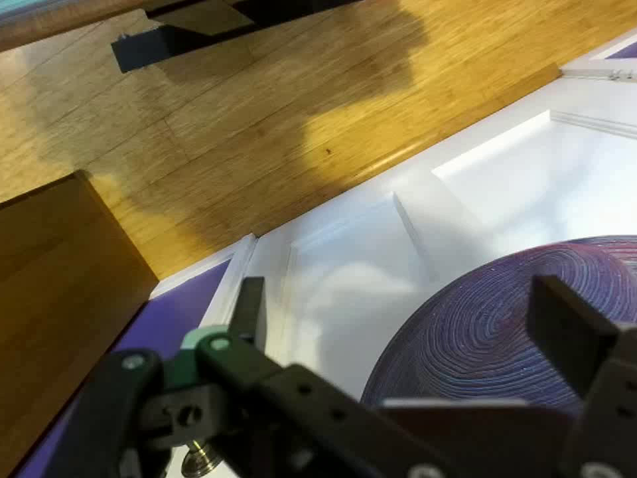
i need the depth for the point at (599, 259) 32.2 cm from the camera.
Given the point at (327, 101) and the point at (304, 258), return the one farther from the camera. The point at (327, 101) is deeper.
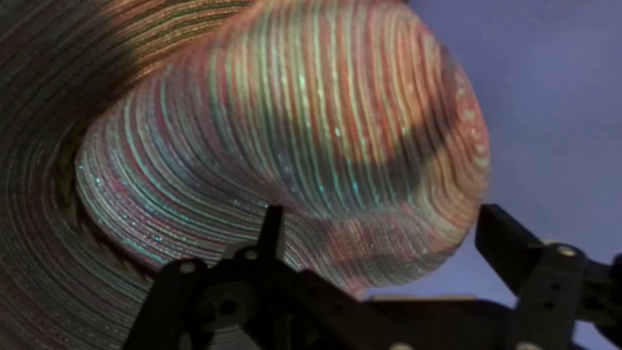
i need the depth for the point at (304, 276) 9.6 cm from the camera.
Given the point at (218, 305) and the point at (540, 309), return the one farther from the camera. The point at (218, 305) is deeper.
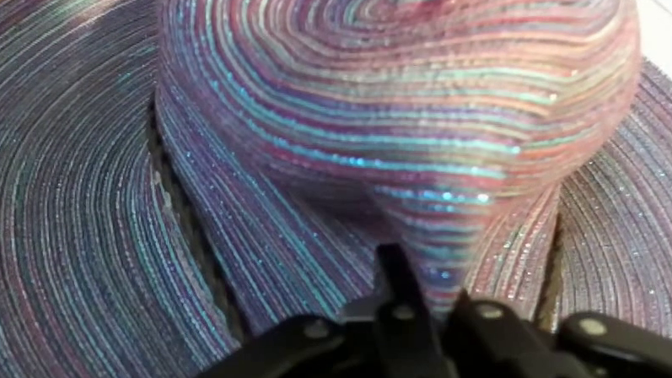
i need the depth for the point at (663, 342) 11.9 cm from the camera.
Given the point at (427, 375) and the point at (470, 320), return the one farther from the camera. The point at (470, 320) is deeper.
